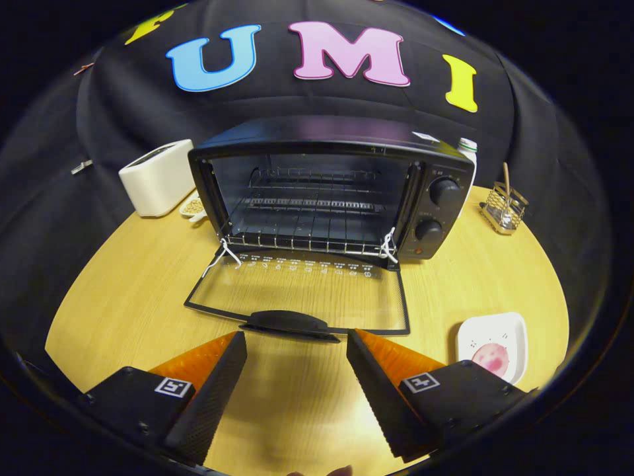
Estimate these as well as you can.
Question: How far is the white toaster at x=158, y=177 from where the picture was taken?
Answer: About 13.8 inches from the camera.

Question: What's the spatial distance between the white toaster at x=158, y=177 and the round wooden table at x=133, y=297?
Answer: About 11.2 inches.

Question: If I'm looking through this camera, how far away is the white bottle at x=468, y=149?
Answer: Depth: 11.8 inches.

Question: What distance is there between the small dish at x=193, y=206 and the spot at pixel x=161, y=225?
Answer: Approximately 3.5 inches.

Question: i need the depth for the small dish at x=193, y=206
Answer: I'd say 16.2 inches.

